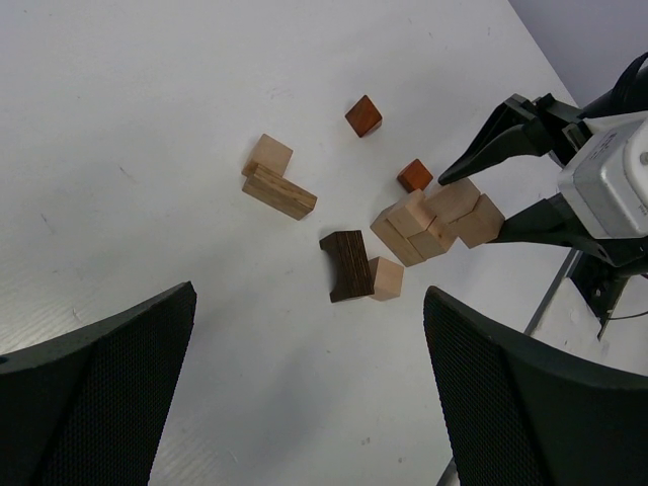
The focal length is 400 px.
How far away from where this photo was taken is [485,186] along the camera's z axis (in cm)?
51.8

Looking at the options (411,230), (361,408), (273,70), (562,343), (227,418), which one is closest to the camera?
(227,418)

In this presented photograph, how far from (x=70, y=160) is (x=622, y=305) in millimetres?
750

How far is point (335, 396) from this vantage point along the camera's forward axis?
33.9cm

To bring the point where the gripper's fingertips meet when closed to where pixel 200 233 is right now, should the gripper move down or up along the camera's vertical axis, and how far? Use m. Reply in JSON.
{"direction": "up", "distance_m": 0.027}

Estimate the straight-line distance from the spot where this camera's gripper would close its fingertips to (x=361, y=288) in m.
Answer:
0.20

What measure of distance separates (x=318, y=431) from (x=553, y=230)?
0.786 feet

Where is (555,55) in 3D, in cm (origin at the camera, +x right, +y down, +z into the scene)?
(43.0, -35.1, 72.3)

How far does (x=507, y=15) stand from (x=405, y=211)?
545 mm

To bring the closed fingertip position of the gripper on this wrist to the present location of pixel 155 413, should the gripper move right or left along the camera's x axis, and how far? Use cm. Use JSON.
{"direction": "left", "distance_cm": 4.4}

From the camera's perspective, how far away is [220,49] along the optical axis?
378mm

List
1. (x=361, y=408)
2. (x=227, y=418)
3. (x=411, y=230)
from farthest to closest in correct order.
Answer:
(x=411, y=230) → (x=361, y=408) → (x=227, y=418)

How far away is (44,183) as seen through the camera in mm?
276

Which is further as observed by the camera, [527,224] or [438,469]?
[438,469]

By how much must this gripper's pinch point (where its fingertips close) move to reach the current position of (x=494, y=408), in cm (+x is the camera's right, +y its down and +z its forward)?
(4.4, 1.8, -6.2)

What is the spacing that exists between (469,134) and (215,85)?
1.122ft

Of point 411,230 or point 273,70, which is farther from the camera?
point 273,70

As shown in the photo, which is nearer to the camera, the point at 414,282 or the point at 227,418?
the point at 227,418

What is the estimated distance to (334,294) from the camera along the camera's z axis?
356 mm

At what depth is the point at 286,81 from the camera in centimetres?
40.6

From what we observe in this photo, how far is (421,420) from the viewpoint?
0.37m

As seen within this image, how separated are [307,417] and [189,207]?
0.20 meters

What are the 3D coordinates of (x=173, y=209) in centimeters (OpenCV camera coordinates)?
(-11.9, -2.9, 31.6)

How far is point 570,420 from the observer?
60 mm

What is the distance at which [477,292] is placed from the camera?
1.502 feet

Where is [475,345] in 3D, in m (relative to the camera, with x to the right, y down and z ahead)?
(0.038, 0.025, 0.098)

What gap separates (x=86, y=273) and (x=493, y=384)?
0.904 feet
